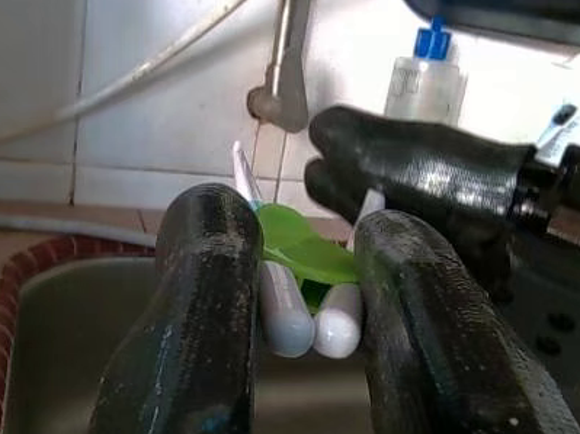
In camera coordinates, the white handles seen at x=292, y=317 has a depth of eighty-six millimetres.
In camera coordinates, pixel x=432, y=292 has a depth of seventy-four millimetres.
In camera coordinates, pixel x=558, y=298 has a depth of one hundred forty-four millimetres.
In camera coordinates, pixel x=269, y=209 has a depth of one hundred thirty-one millimetres.
